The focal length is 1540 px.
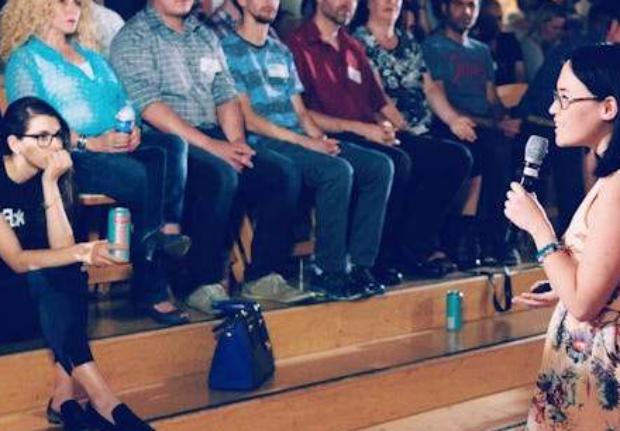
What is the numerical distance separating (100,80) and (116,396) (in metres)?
1.19

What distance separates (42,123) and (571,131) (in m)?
1.76

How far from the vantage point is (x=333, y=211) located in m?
5.22

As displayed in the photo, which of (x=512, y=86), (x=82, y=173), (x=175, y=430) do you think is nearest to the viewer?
(x=175, y=430)

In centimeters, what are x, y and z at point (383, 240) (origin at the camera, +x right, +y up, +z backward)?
(27, -9, -571)

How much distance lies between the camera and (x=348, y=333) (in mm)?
5141

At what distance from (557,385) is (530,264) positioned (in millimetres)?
3495

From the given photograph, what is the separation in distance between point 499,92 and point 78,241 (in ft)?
9.75

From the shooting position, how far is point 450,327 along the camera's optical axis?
5.46 meters

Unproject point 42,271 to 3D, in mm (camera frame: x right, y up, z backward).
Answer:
(-678, -142, -3961)

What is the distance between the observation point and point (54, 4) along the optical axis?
15.2 feet

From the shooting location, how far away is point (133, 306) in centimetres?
489

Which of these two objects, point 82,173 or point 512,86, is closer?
point 82,173

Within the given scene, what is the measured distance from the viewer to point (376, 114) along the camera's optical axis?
19.7 feet

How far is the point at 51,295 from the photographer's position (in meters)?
3.95

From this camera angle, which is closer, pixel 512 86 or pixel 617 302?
pixel 617 302

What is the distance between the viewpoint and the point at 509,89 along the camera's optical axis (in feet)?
23.0

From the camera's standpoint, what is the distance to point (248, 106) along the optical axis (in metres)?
5.39

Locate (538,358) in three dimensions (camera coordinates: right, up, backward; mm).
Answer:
(800, -500, -5364)

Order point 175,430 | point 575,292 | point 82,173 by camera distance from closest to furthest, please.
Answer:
point 575,292 < point 175,430 < point 82,173

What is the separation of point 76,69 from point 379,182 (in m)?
1.21

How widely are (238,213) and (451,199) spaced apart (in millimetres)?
886

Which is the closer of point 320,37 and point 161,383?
point 161,383
